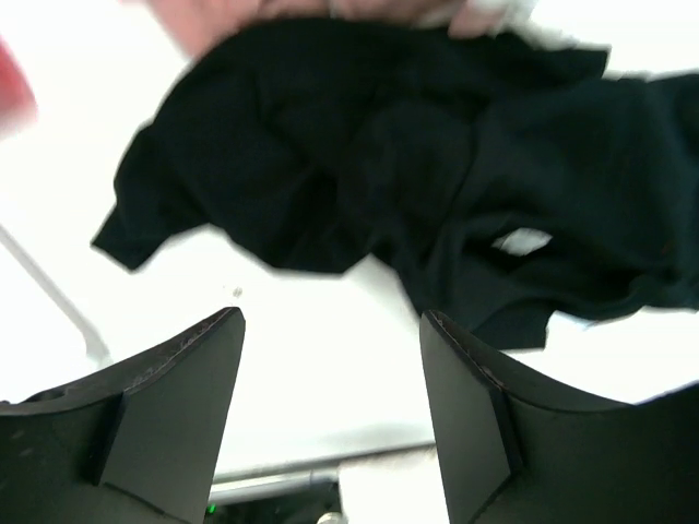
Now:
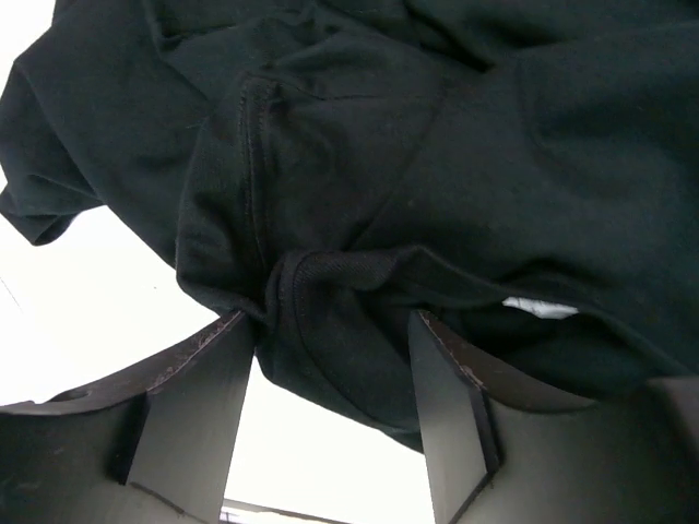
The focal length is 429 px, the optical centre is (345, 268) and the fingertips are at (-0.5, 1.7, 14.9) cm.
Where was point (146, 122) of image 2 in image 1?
[251, 162]
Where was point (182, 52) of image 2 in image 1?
[283, 115]
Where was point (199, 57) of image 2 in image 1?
[296, 117]
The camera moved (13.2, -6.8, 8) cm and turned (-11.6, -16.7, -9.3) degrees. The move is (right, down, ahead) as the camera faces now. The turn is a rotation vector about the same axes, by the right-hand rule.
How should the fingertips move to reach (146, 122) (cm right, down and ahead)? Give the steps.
In image 1: (251, 162)
Lens distortion: small
With the camera's turn undone = (251, 162) rotated by (11.6, 16.7, 9.3) degrees = (402, 61)
Shift in x = 402 - 146 = 256 px
Pixels from centre = 402 - 345 = 57 px
Depth = (focal length · move right - pixels from centre · move ahead) / shift = (429 · 13.2 - 57 · 8) / 256 = (5662.8 - 456) / 256 = 5206.8 / 256 = 20.3 cm
Right of the camera = (x - centre x) · depth / focal length = (146 - 345) · 20.3 / 429 = -9.4 cm
Down from the camera = (y - centre y) · depth / focal length = (122 - 268) · 20.3 / 429 = -6.9 cm
From the fingertips = (right, down, depth) - fingertips = (-9.4, -6.9, 20.3) - (-0.5, 1.7, 14.9) = (-8.9, -8.6, 5.4) cm
Between the fingers? no
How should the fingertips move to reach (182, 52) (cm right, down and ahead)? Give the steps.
In image 1: (283, 115)
Lens distortion: small
With the camera's turn undone = (283, 115) rotated by (11.6, 16.7, 9.3) degrees = (445, 7)
Shift in x = 445 - 182 = 263 px
Pixels from centre = 445 - 345 = 100 px
Depth = (focal length · move right - pixels from centre · move ahead) / shift = (429 · 13.2 - 100 · 8) / 263 = (5662.8 - 800) / 263 = 4862.8 / 263 = 18.5 cm
Right of the camera ≈ -7.1 cm
Down from the camera ≈ -9.5 cm
From the fingertips = (right, down, depth) - fingertips = (-7.1, -9.5, 18.5) - (-0.5, 1.7, 14.9) = (-6.6, -11.2, 3.6) cm
Between the fingers? no
